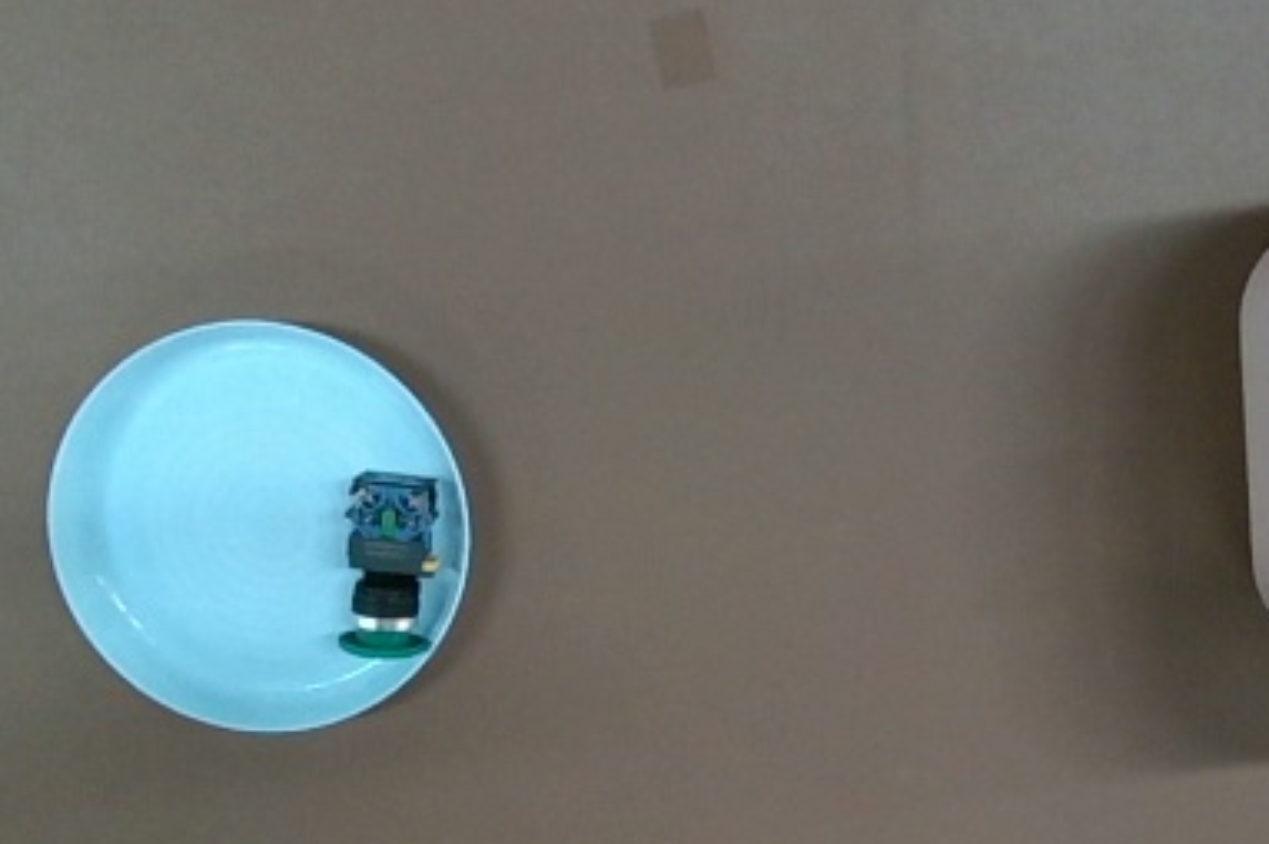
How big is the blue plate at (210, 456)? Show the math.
Actual size ≈ 18.4 cm
Edges: (48, 528), (466, 528)
Size in the image = 466 - 48 = 418 px
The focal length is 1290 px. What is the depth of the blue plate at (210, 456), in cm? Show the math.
Depth = focal length · actual size / size in the image = 1290 · 18.4 / 418 = 56.8 cm
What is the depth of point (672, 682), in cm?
59.4
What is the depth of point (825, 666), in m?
0.59
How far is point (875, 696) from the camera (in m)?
0.60
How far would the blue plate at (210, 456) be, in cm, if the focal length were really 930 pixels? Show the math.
Depth = focal length · actual size / size in the image = 930 · 18.4 / 418 = 40.9 cm
